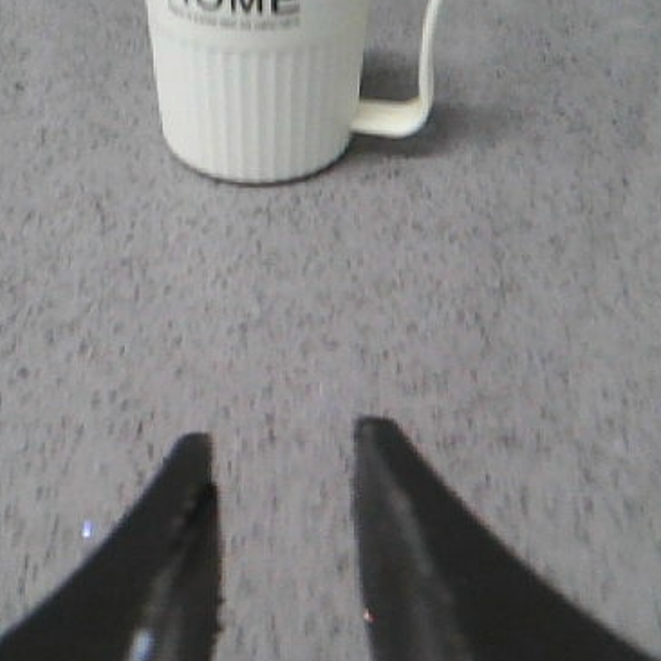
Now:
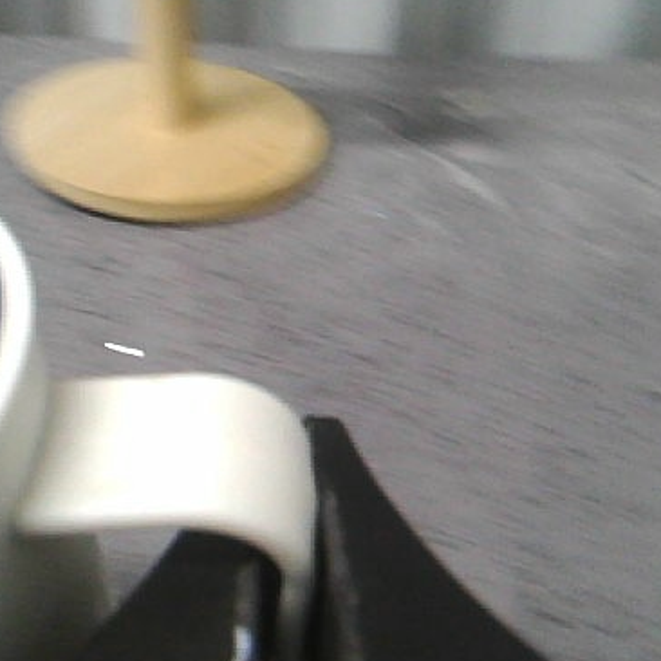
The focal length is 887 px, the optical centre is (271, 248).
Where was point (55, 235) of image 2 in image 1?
out of view
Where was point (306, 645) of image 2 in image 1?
on the gripper
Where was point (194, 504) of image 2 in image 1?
moved
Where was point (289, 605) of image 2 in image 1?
on the gripper
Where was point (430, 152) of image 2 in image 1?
out of view
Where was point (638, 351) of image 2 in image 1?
out of view
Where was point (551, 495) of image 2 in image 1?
[414, 42]
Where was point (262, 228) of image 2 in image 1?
out of view
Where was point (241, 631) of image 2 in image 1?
on the gripper
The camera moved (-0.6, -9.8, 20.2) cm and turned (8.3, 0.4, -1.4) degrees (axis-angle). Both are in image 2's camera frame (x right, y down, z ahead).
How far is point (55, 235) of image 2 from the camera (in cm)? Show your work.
Same point in image 1: out of view, so can't triangulate
Depth ≈ 32.5 cm
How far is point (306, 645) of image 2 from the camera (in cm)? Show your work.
Same point in image 1: it moves with the camera, so can't triangulate
Depth ≈ 9.0 cm
